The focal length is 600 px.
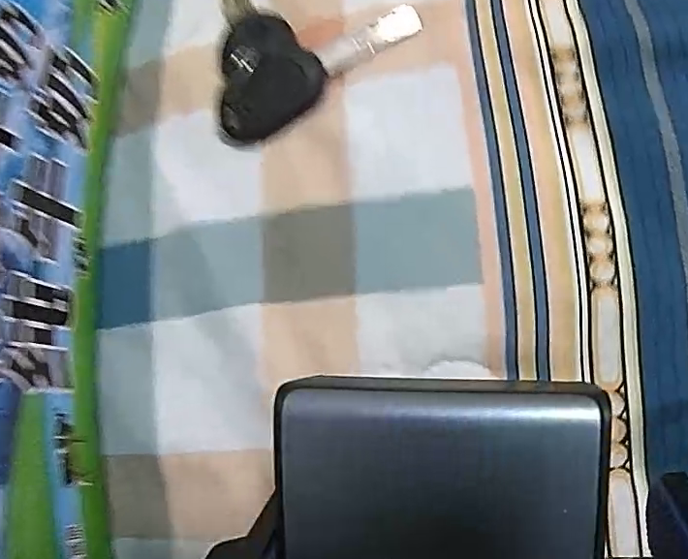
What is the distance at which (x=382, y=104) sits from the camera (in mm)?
181

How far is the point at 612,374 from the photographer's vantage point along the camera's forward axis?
0.15 m

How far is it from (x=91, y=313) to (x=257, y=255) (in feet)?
0.21

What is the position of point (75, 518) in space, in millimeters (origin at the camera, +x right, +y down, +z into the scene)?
(-89, 72, 165)

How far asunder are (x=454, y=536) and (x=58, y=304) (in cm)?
14.5

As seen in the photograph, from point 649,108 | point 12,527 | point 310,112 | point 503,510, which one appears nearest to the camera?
point 503,510

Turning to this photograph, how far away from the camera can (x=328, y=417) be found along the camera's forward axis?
0.288 ft

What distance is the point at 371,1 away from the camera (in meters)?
0.19

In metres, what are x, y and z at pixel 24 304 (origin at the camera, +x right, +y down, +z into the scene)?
(-0.095, 0.005, 0.157)

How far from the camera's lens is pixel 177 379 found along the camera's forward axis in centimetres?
18.3

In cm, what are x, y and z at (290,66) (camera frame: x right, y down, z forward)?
(-2.0, -7.1, 19.1)

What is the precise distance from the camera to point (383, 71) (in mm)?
183

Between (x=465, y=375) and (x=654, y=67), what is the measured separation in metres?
0.11

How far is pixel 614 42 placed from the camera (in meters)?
0.17

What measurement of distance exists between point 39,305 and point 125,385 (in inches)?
1.62

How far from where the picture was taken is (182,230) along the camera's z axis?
192 mm

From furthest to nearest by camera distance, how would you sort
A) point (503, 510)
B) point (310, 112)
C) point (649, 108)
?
1. point (310, 112)
2. point (649, 108)
3. point (503, 510)

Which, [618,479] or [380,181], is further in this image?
[380,181]

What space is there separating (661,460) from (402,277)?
89 mm

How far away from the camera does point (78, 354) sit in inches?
7.14

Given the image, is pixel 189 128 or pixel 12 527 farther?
pixel 189 128

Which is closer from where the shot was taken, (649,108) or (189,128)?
(649,108)

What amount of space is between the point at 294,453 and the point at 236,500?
9.4 cm
